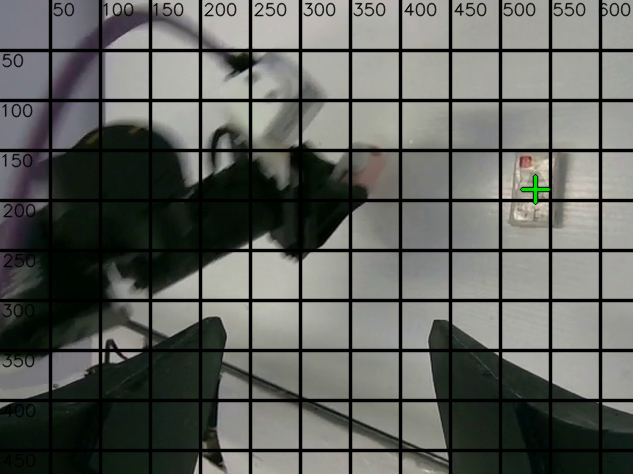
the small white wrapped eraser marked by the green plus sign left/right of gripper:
right
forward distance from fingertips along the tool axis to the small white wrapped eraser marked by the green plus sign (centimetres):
17.3
